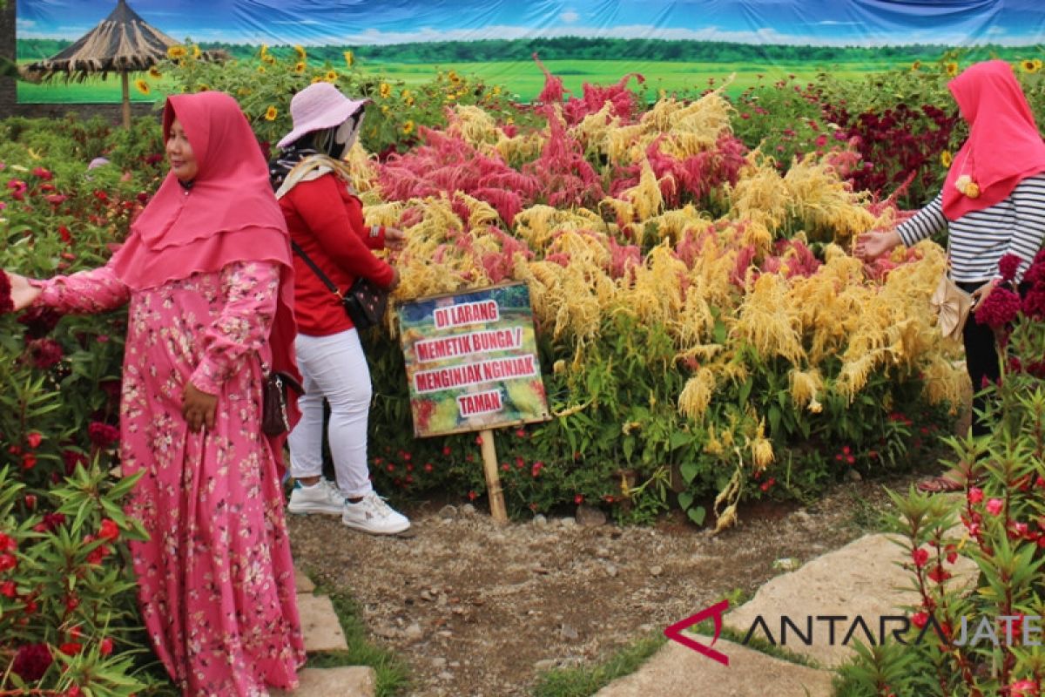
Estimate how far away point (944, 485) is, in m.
5.045
